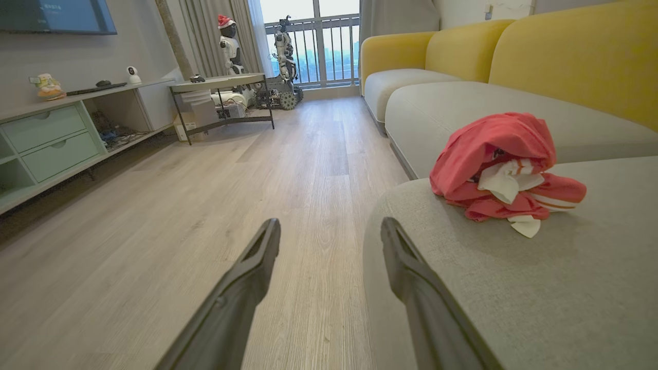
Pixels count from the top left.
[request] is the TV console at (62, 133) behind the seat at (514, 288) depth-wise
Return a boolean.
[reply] True
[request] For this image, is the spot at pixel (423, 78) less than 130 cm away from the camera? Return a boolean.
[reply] False
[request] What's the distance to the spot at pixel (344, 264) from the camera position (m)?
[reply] 0.799 m
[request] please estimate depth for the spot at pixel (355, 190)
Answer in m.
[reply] 1.204 m
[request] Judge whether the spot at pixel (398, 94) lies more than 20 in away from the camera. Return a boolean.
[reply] True
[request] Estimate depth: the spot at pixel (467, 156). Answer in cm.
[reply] 29.7 cm
